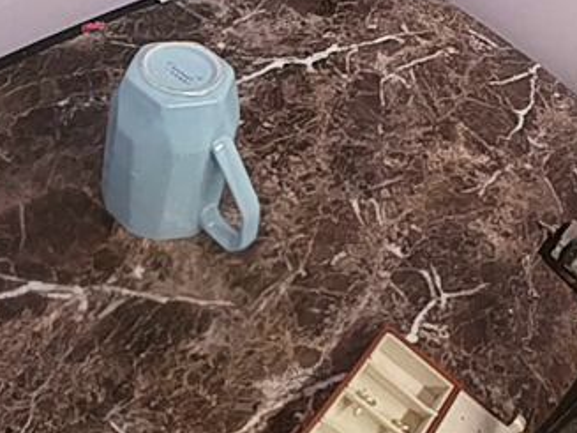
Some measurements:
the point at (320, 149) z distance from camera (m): 0.480
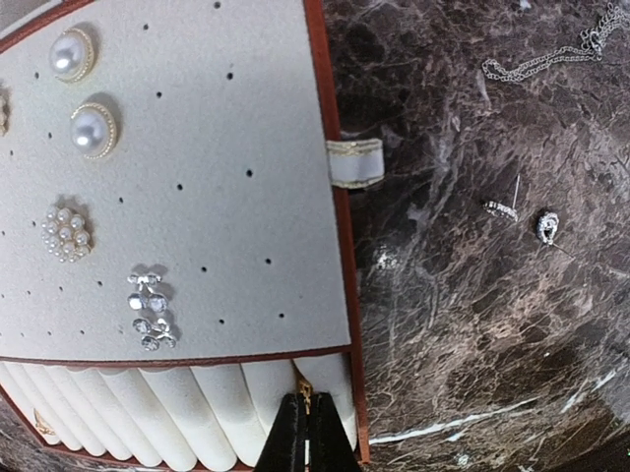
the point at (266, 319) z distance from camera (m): 0.075
